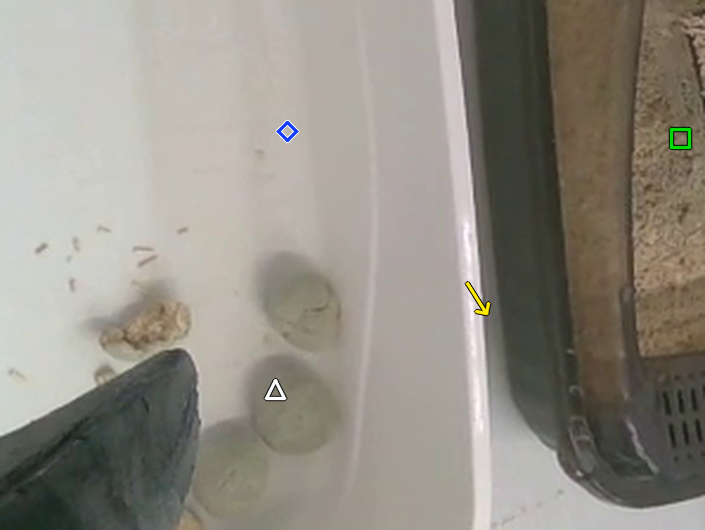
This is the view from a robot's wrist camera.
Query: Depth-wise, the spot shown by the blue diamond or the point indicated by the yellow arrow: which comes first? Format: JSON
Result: {"estimate": "spot shown by the blue diamond"}
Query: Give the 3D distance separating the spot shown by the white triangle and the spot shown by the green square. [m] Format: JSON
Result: {"estimate_m": 0.26}
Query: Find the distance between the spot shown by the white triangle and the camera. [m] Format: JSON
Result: {"estimate_m": 0.38}
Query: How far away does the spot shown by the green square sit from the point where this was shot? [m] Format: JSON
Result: {"estimate_m": 0.48}
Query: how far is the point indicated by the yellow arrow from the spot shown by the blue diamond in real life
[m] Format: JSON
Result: {"estimate_m": 0.14}
